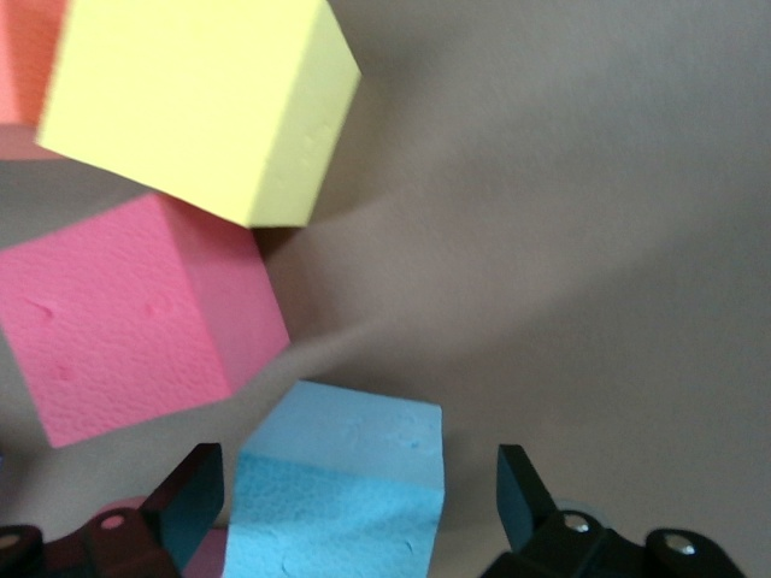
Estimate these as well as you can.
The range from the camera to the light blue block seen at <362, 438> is 14.7 centimetres.
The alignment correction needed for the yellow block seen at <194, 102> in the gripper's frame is 3.8 centimetres to the left and 11.4 centimetres up.
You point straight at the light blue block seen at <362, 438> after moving 0.2 centimetres to the right and 1.8 centimetres up.
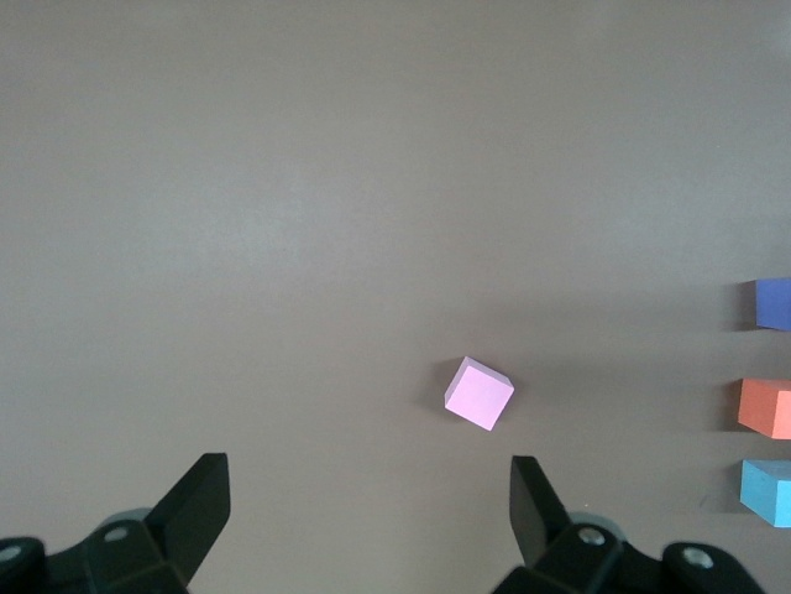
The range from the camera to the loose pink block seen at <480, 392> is 57.9 centimetres.
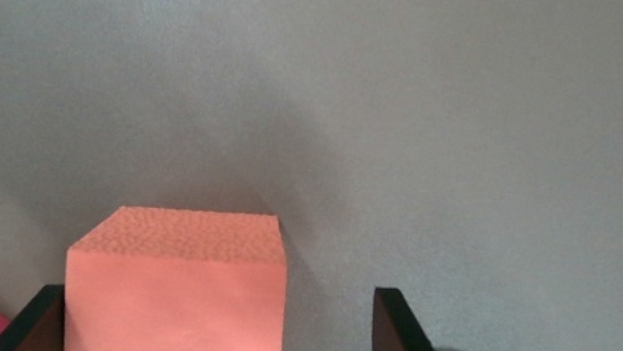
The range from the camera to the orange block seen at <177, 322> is 13.8 centimetres.
